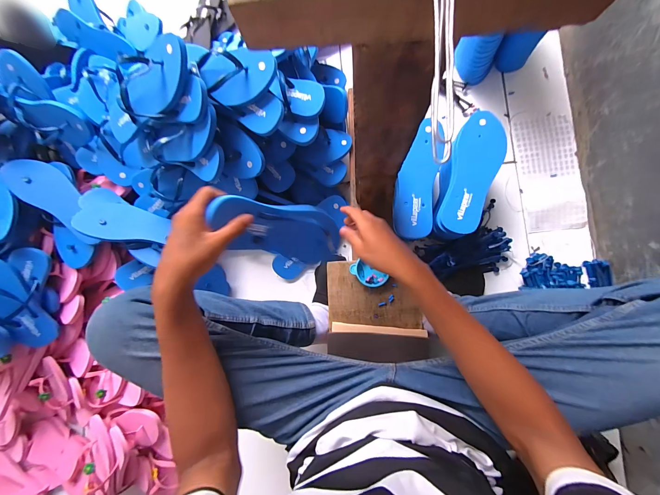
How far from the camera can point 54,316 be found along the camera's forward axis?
64.6cm

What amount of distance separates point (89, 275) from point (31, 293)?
10.1 centimetres

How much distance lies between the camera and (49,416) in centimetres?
71.5

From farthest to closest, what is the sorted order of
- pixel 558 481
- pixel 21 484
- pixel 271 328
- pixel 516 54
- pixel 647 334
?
pixel 21 484 → pixel 516 54 → pixel 271 328 → pixel 647 334 → pixel 558 481

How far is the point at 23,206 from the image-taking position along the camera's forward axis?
586mm

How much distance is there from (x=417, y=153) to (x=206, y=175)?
1.368 feet

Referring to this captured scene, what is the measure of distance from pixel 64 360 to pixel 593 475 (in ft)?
3.204

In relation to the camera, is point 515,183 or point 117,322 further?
point 515,183

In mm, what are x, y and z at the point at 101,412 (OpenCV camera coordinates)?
(-540, 389, 655)

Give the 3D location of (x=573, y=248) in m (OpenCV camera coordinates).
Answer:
(0.553, 0.002, 0.629)

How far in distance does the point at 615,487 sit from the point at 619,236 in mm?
529

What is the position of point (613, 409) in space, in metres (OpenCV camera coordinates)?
(0.339, 0.193, 0.332)

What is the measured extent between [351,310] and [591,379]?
37.7 cm

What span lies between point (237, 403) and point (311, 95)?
552 millimetres

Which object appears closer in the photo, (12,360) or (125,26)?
(12,360)

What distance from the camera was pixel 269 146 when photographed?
23.73 inches

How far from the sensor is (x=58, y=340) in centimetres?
65.1

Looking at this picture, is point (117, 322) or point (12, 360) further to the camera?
point (12, 360)

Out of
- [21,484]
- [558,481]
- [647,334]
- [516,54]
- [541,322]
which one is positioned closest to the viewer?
[558,481]

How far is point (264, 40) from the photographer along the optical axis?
0.181 m

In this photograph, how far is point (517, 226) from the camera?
658 mm

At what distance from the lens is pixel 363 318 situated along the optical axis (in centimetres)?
59.2

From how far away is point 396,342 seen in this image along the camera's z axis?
66.3 cm
